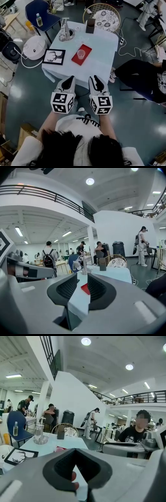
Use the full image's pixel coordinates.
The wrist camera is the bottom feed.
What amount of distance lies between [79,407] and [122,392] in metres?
4.605

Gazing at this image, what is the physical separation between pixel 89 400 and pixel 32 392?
4.607 m

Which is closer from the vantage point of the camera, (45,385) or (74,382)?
(45,385)

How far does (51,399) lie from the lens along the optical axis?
2817 millimetres

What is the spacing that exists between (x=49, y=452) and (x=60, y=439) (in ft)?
0.833

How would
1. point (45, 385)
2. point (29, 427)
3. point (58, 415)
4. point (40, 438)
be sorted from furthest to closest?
point (58, 415) → point (45, 385) → point (29, 427) → point (40, 438)

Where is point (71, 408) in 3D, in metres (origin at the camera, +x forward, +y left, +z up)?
(3.169, 0.626, 0.618)

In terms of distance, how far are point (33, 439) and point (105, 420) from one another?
5.545 metres

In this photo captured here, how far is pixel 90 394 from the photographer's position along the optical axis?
11.401 feet

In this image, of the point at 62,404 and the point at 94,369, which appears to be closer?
the point at 62,404

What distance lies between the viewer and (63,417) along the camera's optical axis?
8.625 feet

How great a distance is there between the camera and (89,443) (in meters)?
2.168

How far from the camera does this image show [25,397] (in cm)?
312.7

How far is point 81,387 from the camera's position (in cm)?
327.8

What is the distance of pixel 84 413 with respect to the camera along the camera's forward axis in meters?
3.424

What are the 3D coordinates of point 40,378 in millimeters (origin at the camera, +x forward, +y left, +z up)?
(2147, 2193, 2218)

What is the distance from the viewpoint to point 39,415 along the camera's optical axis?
2043 mm
